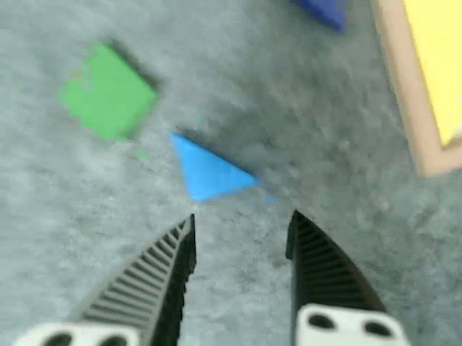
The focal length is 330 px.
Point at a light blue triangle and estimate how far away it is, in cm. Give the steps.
Pixel: (211, 174)
Edges: (194, 199), (217, 154)
Apparent span = √((217 − 194)² + (199 − 154)²) = 51 px
Real span ≈ 2.4 cm
Depth = focal length × real span / apparent span = 330 × 2.4 / 51 = 15.5 cm
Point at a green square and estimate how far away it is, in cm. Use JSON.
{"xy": [109, 99], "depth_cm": 14.9}
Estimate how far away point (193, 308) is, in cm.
17.1
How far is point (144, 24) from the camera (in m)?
0.150
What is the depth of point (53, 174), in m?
0.165
